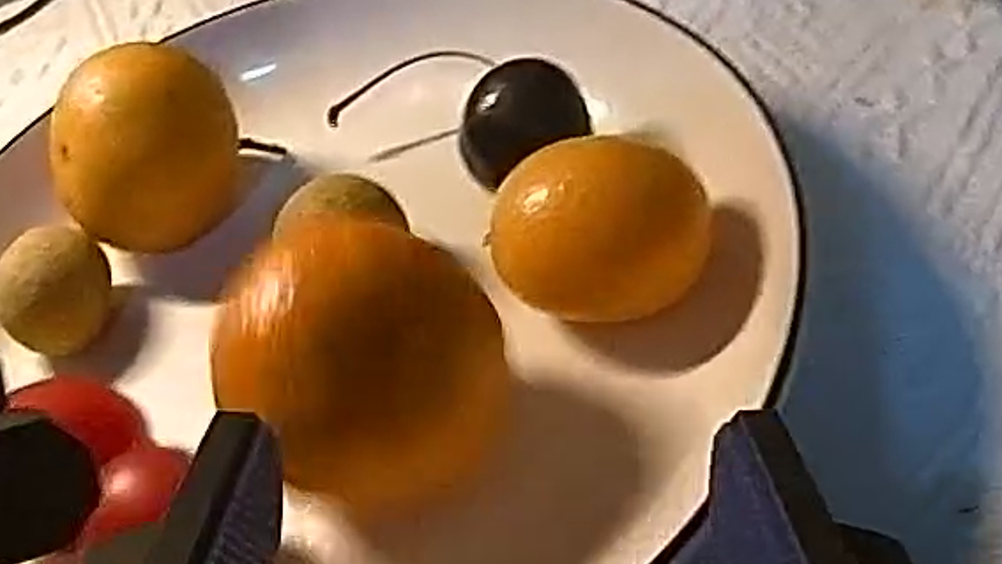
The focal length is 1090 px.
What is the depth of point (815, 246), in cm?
19.7
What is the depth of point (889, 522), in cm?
15.4
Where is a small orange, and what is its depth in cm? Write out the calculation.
Pixel: (601, 227)
Endpoints: (490, 228), (711, 228)
Size in pixels = 711 - 490 = 221 px
True size ≈ 3.7 cm
Depth = focal length · true size / size in pixels = 1090 · 3.7 / 221 = 18.2 cm
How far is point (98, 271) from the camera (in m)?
0.207
